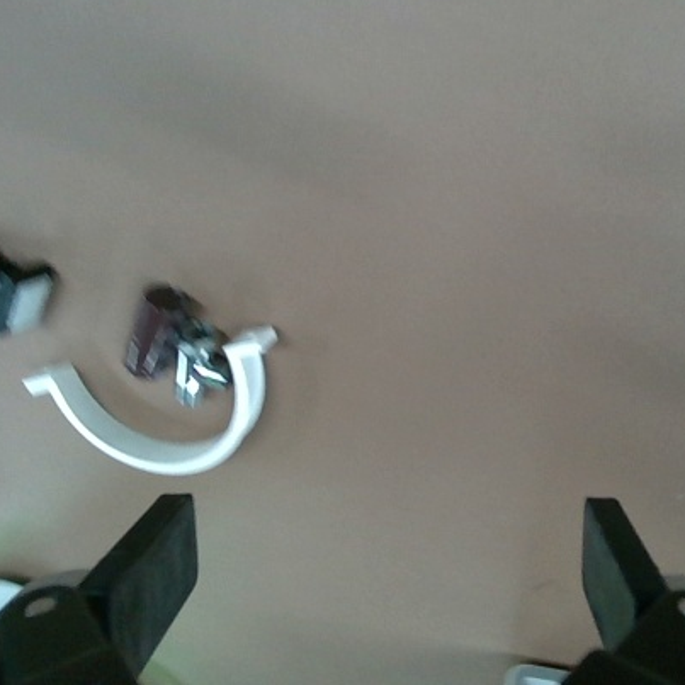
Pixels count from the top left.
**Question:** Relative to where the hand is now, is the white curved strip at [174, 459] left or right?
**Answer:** left

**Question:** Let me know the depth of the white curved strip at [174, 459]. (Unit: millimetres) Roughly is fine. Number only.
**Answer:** 483

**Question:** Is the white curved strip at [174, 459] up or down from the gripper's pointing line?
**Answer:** down

